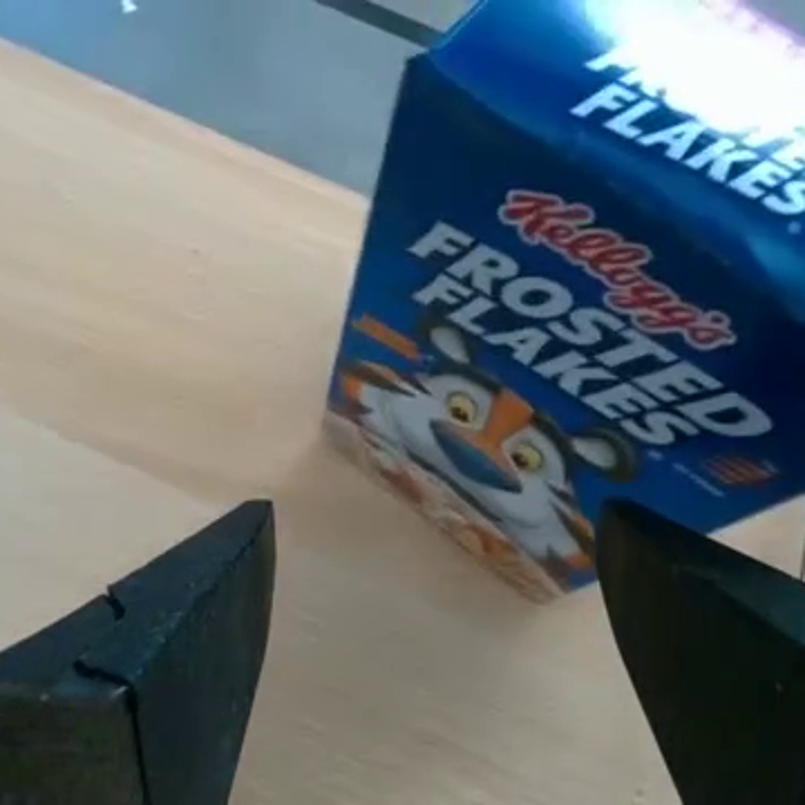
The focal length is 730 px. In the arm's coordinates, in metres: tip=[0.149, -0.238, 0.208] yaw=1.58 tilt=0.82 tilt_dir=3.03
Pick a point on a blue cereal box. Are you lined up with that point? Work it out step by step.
Blue cereal box: at (692, 247)
Spot straight below the gripper: (379, 614)
Error right in the picture ≈ 0.018 m
Error up in the picture ≈ 0.019 m
Picture right, in the arm's axes = (cos(yaw), sin(yaw)) = (cos(1.58), sin(1.58)) = (-0.009, 1.000)
Picture up, in the arm's axes = (-sin(yaw), cos(yaw)) = (-1.000, -0.009)
Move = error right × picture right + error up × picture up = 0.018 × (-0.009, 1.000) + 0.019 × (-1.000, -0.009) = (-0.019, 0.018) m
Goal = tip + move = (0.149, -0.238) + (-0.019, 0.018) = (0.130, -0.220) m
Distance to move = √((-0.019)² + 0.018²) = 0.026 m
Lined up (within 0.02 m)? 0.026 ≥ 0.02, so no
